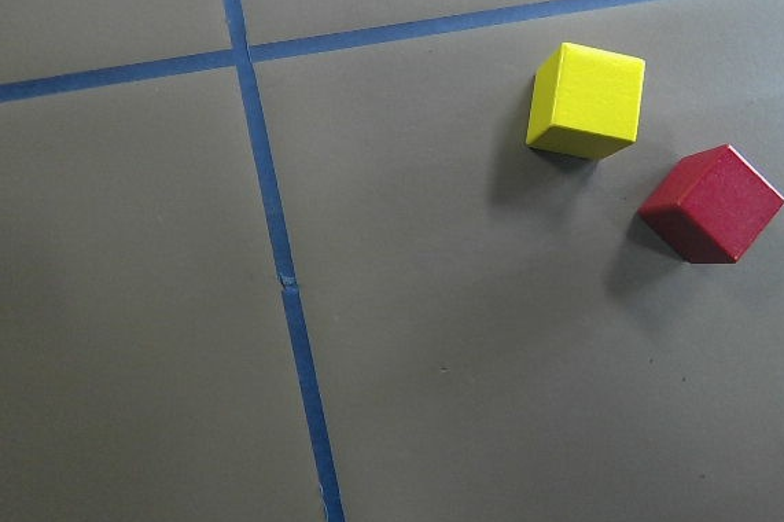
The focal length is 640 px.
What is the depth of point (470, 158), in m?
0.386
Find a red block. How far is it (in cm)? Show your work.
Position in the image: (711, 205)
Edges: (673, 248), (750, 166)
Apparent size = √((750 − 673)² + (248 − 166)²) = 112 px
Actual size ≈ 6.6 cm
Depth = focal length × actual size / apparent size = 640 × 6.6 / 112 = 37.7 cm
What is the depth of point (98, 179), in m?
0.353
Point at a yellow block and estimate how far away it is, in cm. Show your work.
Position in the image: (586, 88)
Edges: (578, 156), (595, 50)
Apparent size = √((595 − 578)² + (156 − 50)²) = 107 px
Actual size ≈ 6.2 cm
Depth = focal length × actual size / apparent size = 640 × 6.2 / 107 = 37.1 cm
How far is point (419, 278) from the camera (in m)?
0.376
